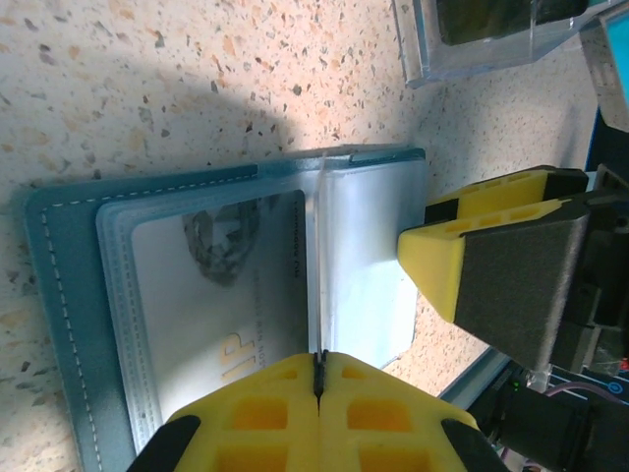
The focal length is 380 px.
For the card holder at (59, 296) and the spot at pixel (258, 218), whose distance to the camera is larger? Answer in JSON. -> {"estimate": "spot at pixel (258, 218)"}
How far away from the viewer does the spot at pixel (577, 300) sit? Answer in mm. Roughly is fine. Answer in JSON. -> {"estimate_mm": 130}
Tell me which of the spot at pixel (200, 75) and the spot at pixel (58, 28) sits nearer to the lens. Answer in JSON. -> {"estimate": "spot at pixel (58, 28)"}
